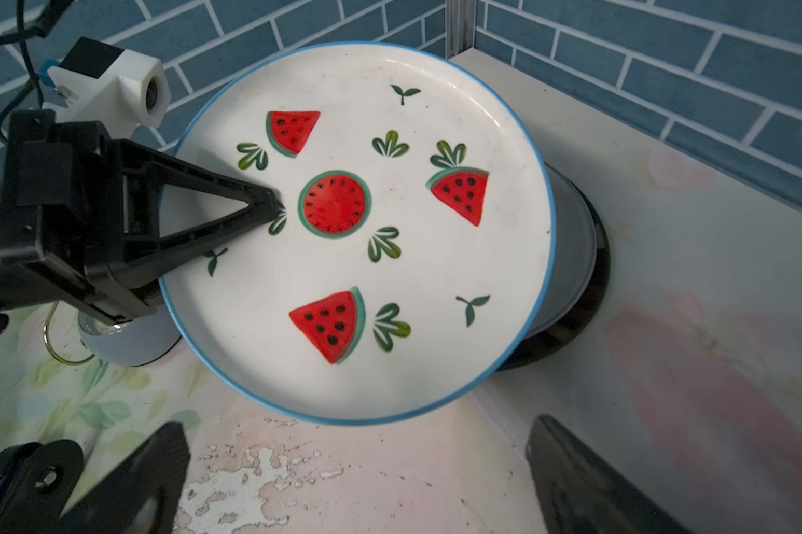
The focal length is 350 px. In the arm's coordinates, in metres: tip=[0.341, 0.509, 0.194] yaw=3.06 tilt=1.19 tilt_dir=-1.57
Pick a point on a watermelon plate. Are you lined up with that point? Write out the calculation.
Watermelon plate: at (384, 262)
Spot straight below the gripper: (403, 509)
Gap right in the picture ~ 0.011 m (as if seen from straight overhead; perspective puts the point's pixel left of the landing spot)
Gap up in the picture ~ 0.088 m
Picture right, in the arm's axes = (cos(yaw), sin(yaw)) = (cos(3.06), sin(3.06)) = (-0.997, 0.082)
Picture up, in the arm's axes = (-sin(yaw), cos(yaw)) = (-0.082, -0.997)
Move = gap right * picture right + gap up * picture up = 0.011 * (-0.997, 0.082) + 0.088 * (-0.082, -0.997) = (-0.018, -0.087) m
Target = tip + move = (0.341, 0.509) + (-0.018, -0.087) = (0.323, 0.422) m
Length of the move = sqrt((-0.018)**2 + (-0.087)**2) = 0.089 m
Lined up (within 0.02 m)? 0.089 >= 0.02, so no
